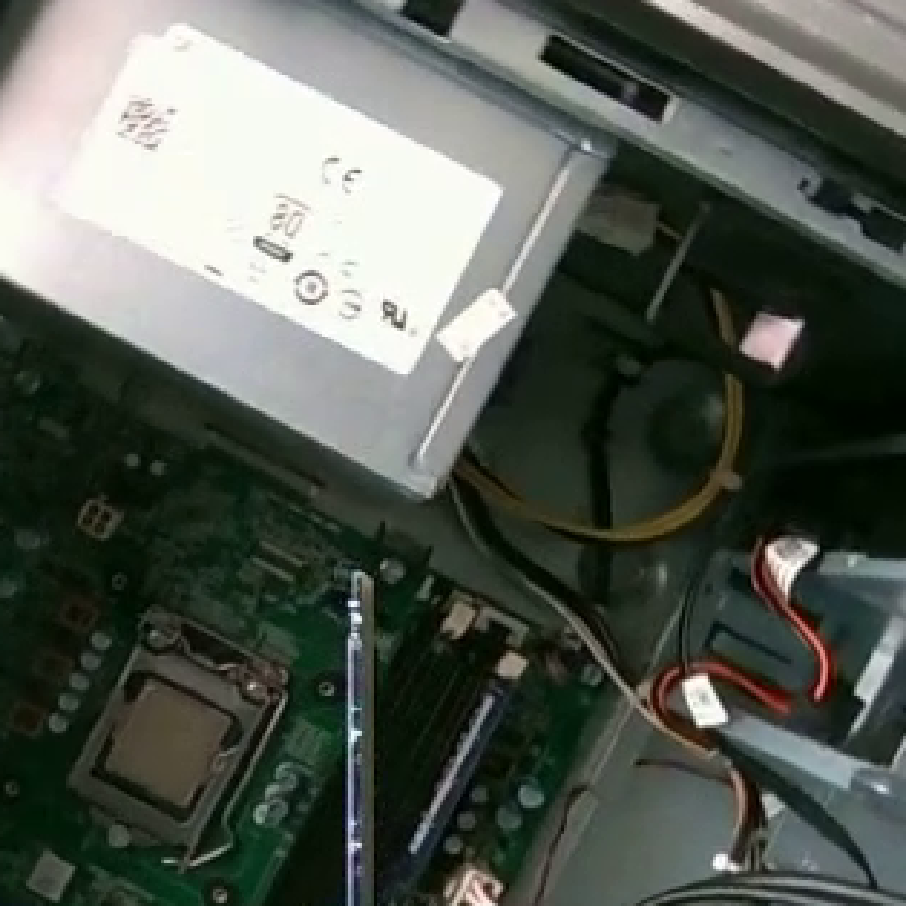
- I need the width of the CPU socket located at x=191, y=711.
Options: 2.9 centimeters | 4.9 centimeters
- 4.9 centimeters
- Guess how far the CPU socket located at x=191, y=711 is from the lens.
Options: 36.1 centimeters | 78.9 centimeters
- 36.1 centimeters
